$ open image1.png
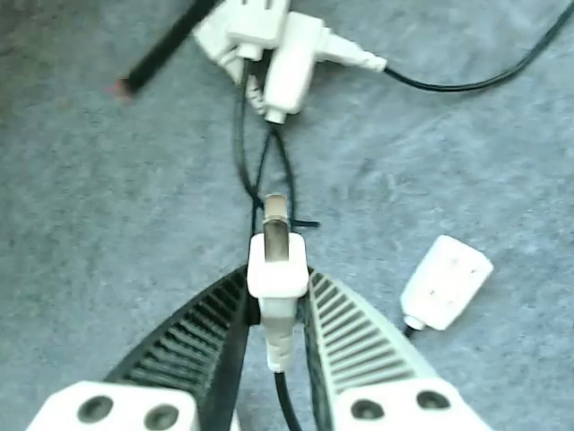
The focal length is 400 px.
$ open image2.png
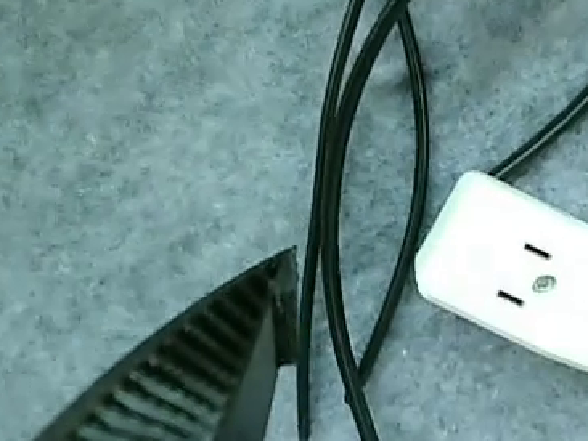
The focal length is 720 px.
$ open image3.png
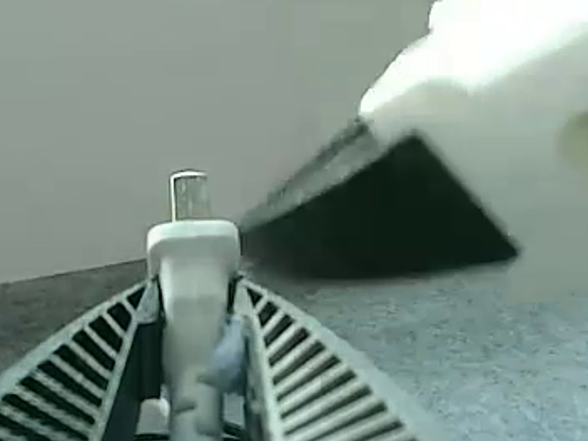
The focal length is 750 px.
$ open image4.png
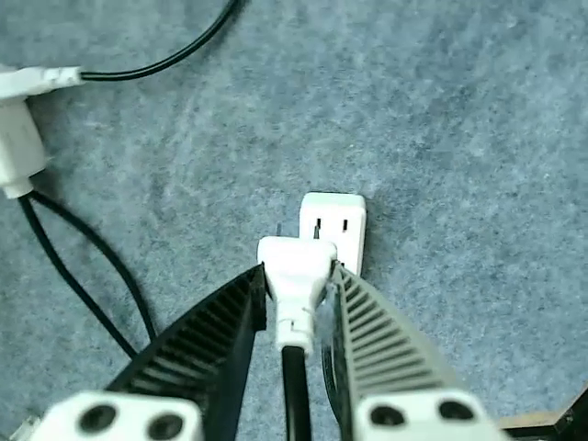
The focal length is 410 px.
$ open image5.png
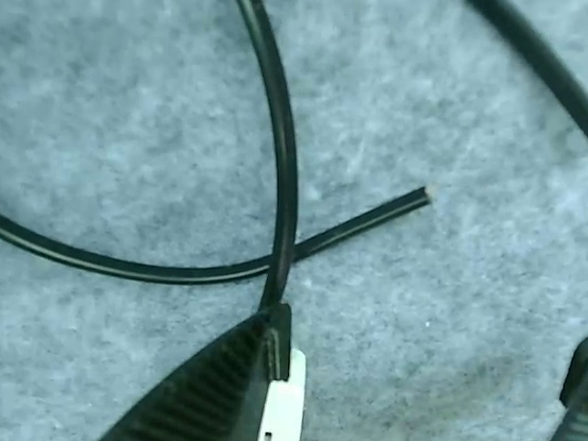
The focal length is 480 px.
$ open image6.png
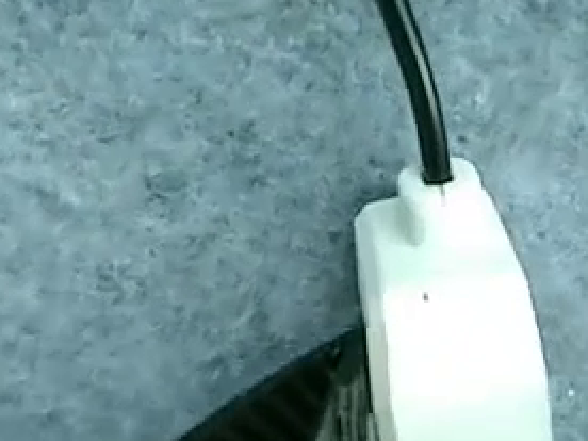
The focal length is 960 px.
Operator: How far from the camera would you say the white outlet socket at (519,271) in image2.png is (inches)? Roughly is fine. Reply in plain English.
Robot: The white outlet socket at (519,271) in image2.png lies at roughly 6 in from the camera.
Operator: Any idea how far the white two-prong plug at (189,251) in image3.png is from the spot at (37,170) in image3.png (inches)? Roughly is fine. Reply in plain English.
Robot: A straight line from the white two-prong plug at (189,251) in image3.png to the spot at (37,170) in image3.png would be 14 in long.
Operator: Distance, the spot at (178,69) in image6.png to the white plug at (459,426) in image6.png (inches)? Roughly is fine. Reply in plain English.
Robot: Going straight from the spot at (178,69) in image6.png to the white plug at (459,426) in image6.png covers 2 in.
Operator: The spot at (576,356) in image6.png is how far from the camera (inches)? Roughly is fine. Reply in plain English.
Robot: The depth of the spot at (576,356) in image6.png is 5 in.
